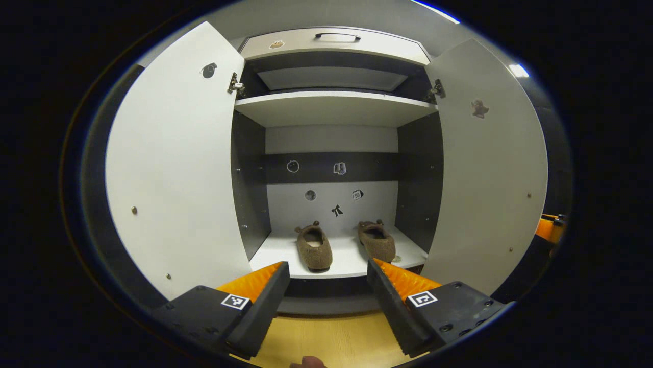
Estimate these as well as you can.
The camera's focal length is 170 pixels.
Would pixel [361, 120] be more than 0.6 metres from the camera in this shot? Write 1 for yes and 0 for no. 0
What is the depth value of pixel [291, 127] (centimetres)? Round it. 55 centimetres, roughly.
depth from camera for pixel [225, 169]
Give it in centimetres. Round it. It's about 27 centimetres away.
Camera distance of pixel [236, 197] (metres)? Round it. 0.34 metres or so.
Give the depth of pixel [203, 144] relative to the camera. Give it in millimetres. Pixel [203, 144] sits about 197 millimetres away.
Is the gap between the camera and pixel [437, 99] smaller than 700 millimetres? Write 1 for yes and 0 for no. 1
